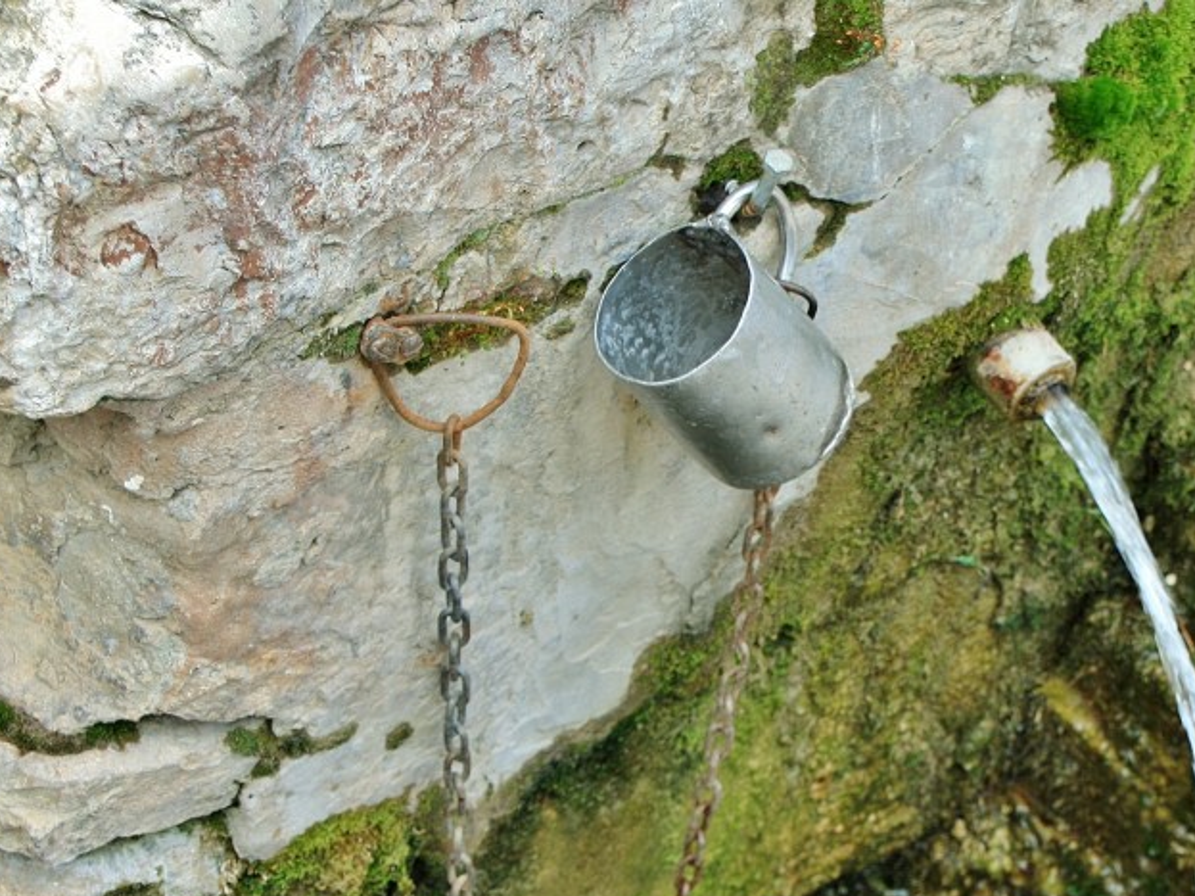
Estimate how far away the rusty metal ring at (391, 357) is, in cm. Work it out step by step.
Edges: (359, 353), (530, 353)
Actual span: about 19.3 cm
Span in the image = 530 - 359 = 171 px
Focal length: about 1780 px
Depth = focal length * actual span / span in the image = 1780 * 19.3 / 171 = 200.9 cm
